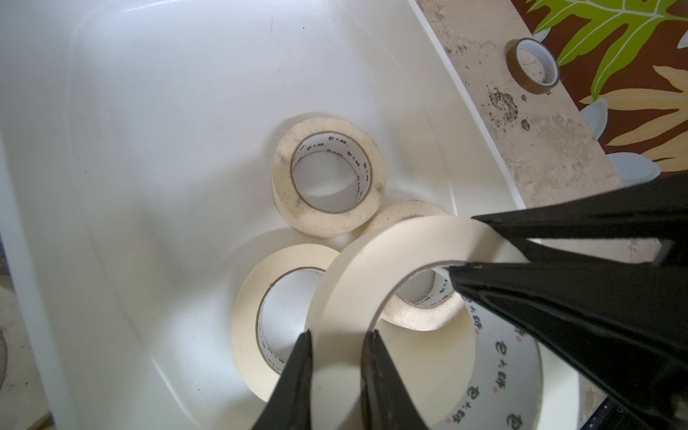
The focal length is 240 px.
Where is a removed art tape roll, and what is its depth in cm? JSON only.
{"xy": [328, 133], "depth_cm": 24.4}
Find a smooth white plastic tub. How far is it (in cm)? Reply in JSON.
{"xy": [154, 97], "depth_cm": 24.3}
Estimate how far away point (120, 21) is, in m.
0.25
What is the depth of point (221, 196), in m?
0.24
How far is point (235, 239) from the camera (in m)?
0.23
